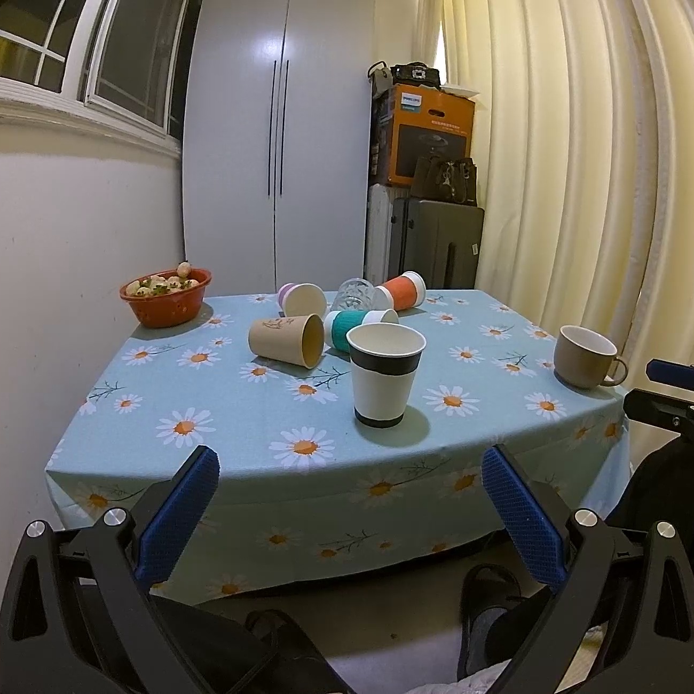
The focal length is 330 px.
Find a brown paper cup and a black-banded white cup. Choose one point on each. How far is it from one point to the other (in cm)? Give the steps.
Brown paper cup: pixel (296, 340), depth ≈ 39.9 cm
Black-banded white cup: pixel (381, 388), depth ≈ 30.9 cm
Offset in the image plane ≈ 10.8 cm
Depth offset = 39.9 - 30.9 = 9.0 cm
Straight-line distance = √(offset in the image plane² + depth offset²) = √(10.8² + 9.0²) = 14.1 cm
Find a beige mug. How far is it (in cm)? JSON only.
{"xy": [583, 357], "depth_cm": 38.0}
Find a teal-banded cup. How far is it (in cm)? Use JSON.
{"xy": [340, 321], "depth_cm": 45.3}
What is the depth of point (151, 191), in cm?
107.5
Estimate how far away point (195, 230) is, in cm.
153.7
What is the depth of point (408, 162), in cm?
136.8
